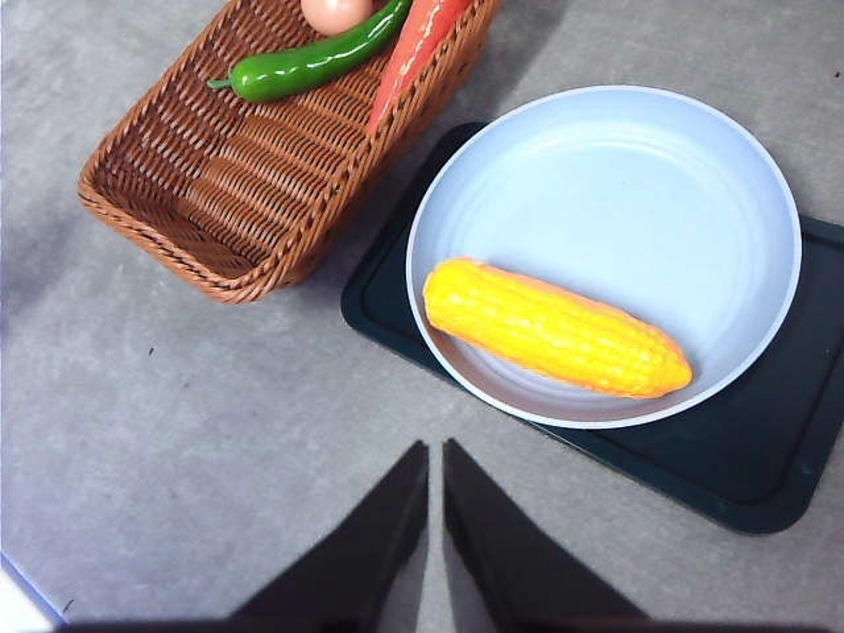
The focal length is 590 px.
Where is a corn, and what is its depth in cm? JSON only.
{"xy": [570, 336], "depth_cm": 27.8}
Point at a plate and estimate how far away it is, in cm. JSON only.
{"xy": [628, 197], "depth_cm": 34.0}
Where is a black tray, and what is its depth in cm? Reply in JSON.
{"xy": [743, 455], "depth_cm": 27.5}
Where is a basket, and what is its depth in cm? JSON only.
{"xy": [235, 190], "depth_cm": 42.4}
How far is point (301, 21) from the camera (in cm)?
45.8
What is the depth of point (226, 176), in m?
0.433
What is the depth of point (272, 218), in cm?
40.4
